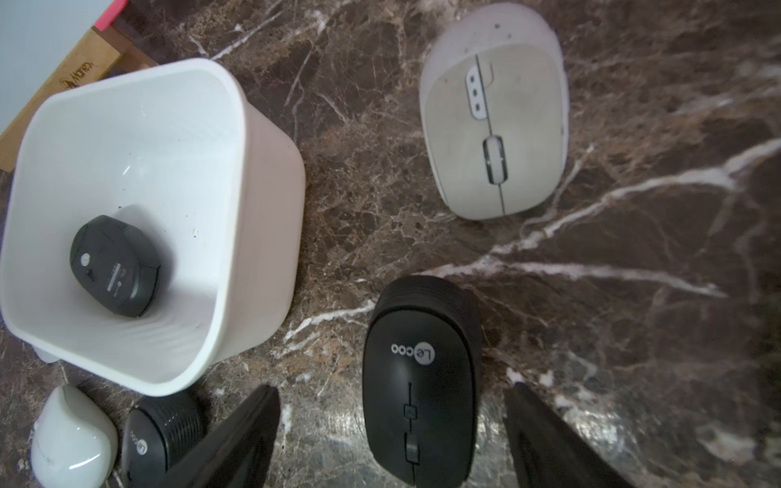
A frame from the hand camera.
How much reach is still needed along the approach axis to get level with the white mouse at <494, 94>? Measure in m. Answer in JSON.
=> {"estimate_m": 0.068}
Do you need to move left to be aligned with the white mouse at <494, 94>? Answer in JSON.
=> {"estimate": false}
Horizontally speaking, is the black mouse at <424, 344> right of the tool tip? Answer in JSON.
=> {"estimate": true}
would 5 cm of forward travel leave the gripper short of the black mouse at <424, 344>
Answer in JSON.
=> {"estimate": false}
